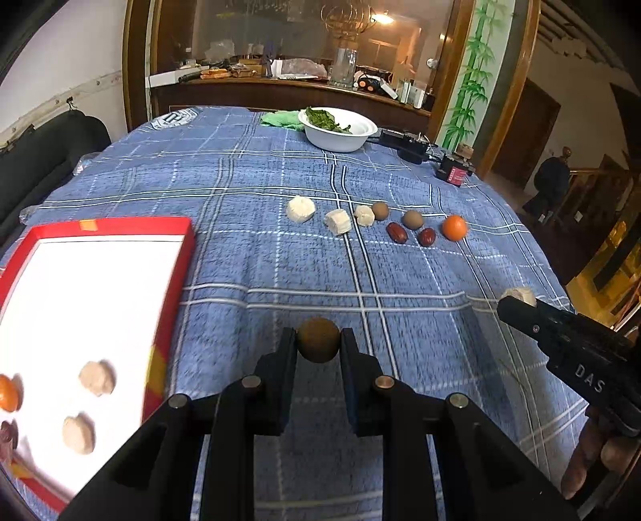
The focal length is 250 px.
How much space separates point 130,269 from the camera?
0.165 meters

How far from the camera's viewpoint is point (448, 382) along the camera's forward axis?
0.147 m

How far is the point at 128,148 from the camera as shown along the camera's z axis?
327 millimetres

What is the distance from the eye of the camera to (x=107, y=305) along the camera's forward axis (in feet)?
0.453

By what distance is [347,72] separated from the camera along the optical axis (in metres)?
0.595

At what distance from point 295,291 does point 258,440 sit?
109mm

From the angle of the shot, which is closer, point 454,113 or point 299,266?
point 299,266

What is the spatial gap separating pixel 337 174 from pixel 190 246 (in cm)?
22.0

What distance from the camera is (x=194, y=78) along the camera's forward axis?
0.625m

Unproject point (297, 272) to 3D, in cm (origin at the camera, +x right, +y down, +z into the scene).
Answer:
(-1.6, 0.1, 19.7)

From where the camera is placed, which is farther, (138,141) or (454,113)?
(454,113)

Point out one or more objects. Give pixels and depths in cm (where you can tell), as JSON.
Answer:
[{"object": "red tray", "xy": [168, 289], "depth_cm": 13.9}, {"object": "green cloth", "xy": [281, 119], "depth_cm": 44.7}, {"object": "dark sofa", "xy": [44, 160]}, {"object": "round brown fruit", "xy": [317, 340], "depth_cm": 11.2}]

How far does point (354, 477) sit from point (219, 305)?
14.2cm

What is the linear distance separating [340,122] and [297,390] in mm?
454

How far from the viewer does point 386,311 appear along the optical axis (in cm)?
18.4

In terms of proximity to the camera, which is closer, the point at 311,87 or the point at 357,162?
the point at 357,162

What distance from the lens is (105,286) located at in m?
0.148

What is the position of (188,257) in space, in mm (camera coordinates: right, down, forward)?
(-103, -10, 178)
